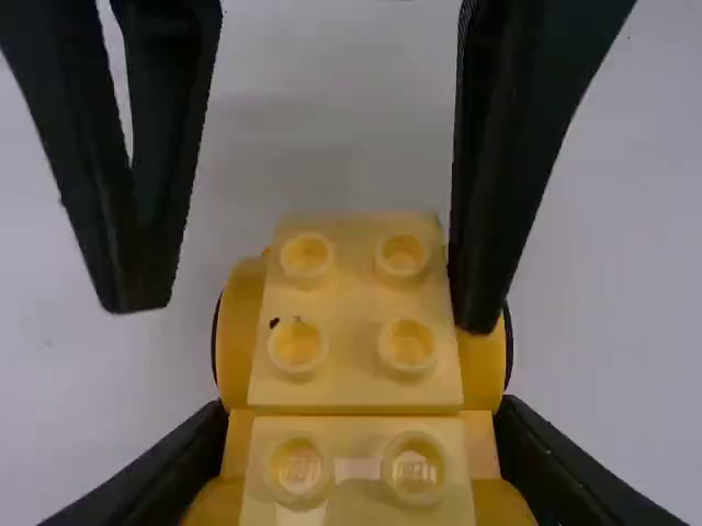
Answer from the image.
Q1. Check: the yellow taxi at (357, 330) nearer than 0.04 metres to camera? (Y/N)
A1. N.

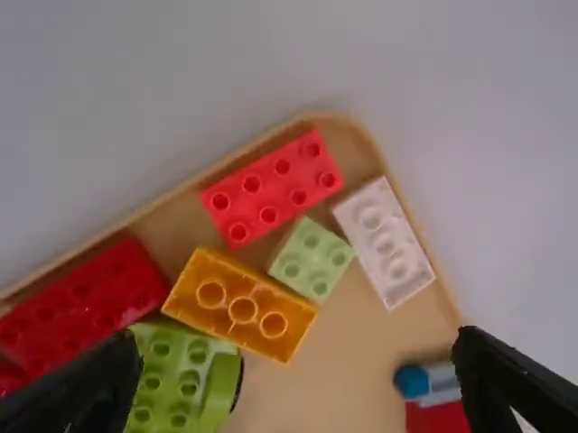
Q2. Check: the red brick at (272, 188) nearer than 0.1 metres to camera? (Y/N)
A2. N.

